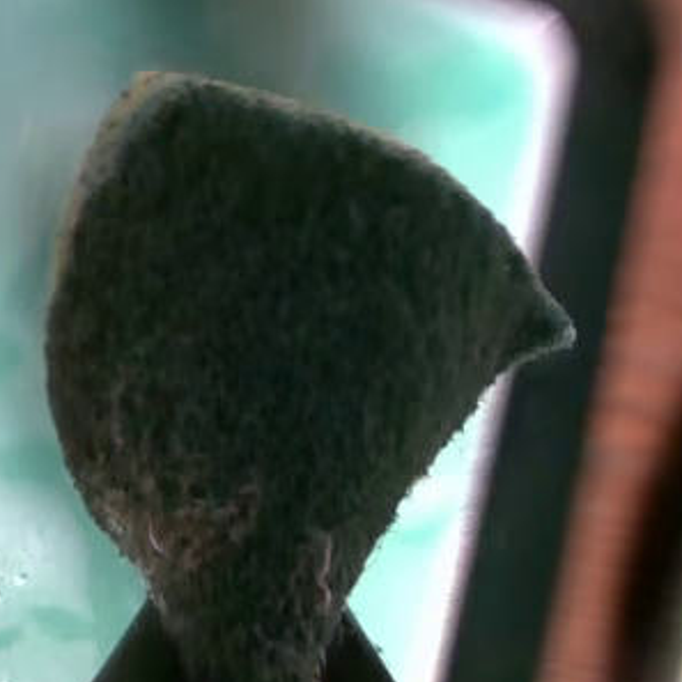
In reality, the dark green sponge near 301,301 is 4.3 cm wide.
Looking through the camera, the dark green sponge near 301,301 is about 7.2 cm away.
